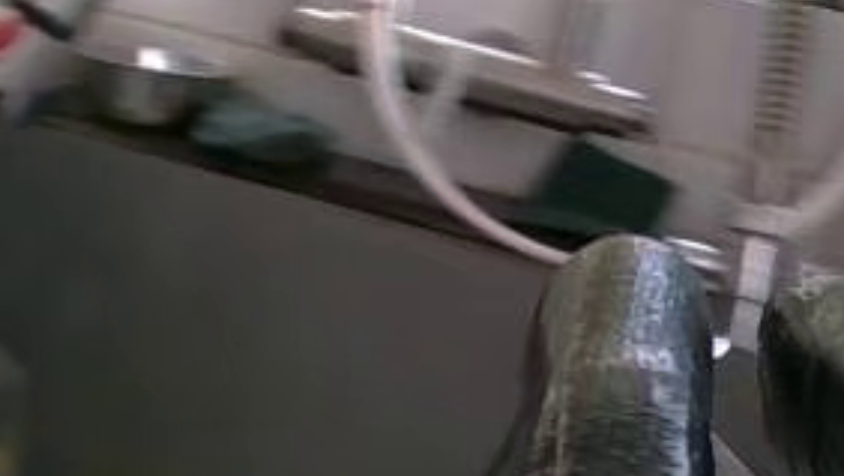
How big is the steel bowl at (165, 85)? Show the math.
Real span ≈ 7.0 cm
Opposite edges: (85, 85), (228, 85)
Apparent span = 228 - 85 = 143 px
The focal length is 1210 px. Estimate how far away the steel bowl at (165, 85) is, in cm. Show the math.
Distance from the camera = focal length × real span / apparent span = 1210 × 7.0 / 143 = 59.2 cm
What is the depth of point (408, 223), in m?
0.56
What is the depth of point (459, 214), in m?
0.53
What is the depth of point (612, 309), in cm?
8.5
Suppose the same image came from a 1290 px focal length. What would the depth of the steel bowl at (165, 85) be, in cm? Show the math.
Distance from the camera = focal length × real span / apparent span = 1290 × 7.0 / 143 = 63.1 cm
